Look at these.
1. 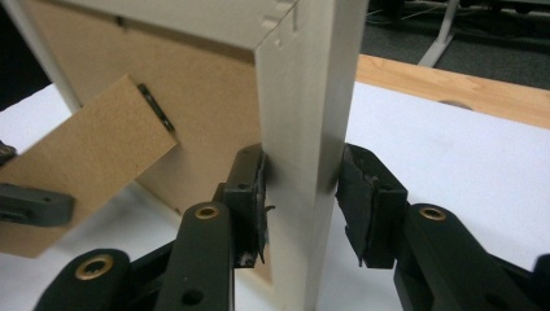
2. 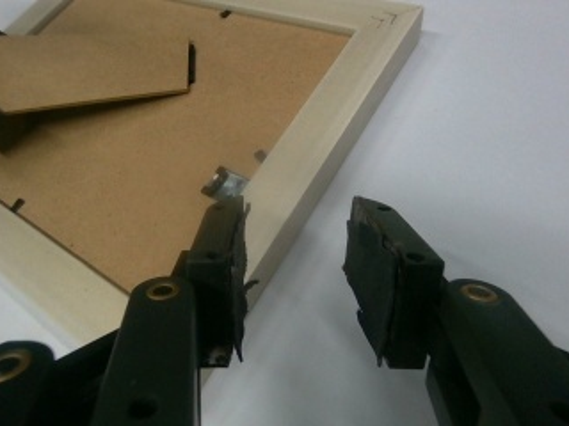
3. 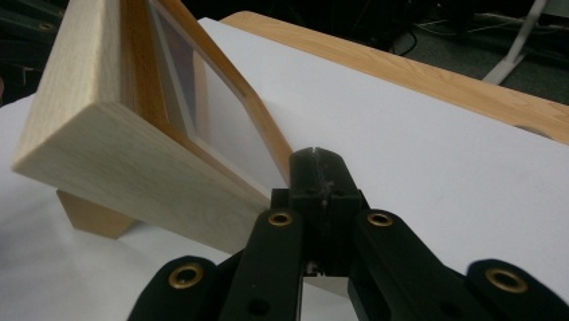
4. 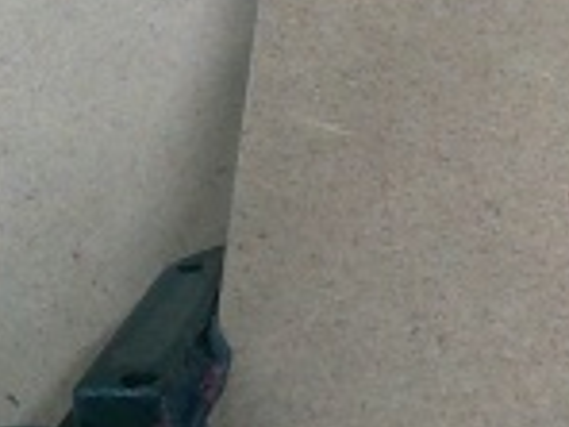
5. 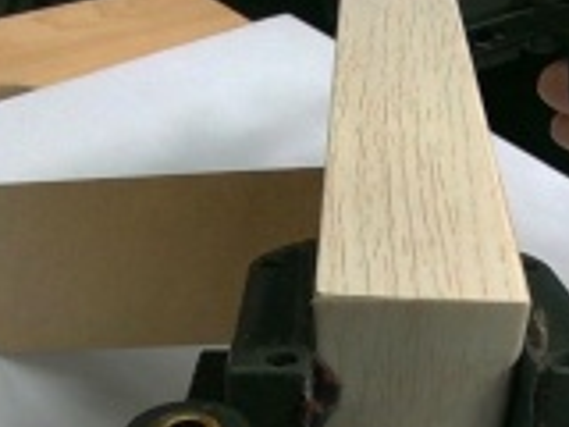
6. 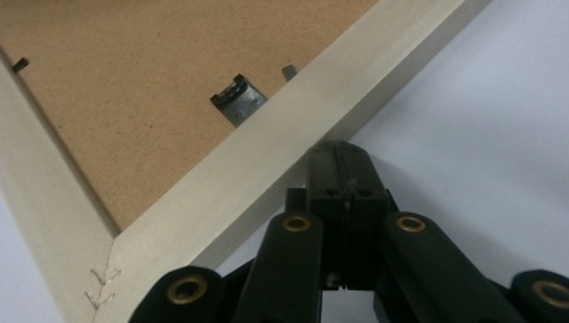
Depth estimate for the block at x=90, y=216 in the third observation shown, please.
23.6 cm
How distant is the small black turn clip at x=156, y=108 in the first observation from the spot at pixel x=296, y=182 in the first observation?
12.2 cm
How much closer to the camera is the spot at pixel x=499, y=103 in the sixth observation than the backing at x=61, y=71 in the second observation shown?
6.7 cm
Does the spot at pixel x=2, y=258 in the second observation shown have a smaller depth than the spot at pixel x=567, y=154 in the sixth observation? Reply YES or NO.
NO
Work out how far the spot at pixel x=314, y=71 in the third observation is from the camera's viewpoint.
39.8 cm
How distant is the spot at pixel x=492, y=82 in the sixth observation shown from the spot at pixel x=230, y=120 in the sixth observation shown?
10.5 cm
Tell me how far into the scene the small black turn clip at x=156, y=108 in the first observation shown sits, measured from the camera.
17.6 cm
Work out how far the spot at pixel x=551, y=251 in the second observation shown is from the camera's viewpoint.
14.1 cm
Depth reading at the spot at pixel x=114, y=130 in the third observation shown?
6.3 cm
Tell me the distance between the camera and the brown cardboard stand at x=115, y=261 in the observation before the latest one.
26.4 cm
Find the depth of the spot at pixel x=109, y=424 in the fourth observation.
7.0 cm
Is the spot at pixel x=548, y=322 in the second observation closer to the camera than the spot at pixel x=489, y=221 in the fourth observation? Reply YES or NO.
NO
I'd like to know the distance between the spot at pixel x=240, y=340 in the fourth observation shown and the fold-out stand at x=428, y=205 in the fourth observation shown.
2.6 cm
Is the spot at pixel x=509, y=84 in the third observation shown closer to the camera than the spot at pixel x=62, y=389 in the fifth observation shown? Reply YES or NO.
NO
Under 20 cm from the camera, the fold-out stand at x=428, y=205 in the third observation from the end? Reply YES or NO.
YES
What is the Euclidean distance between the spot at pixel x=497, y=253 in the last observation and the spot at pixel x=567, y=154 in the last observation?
4.2 cm
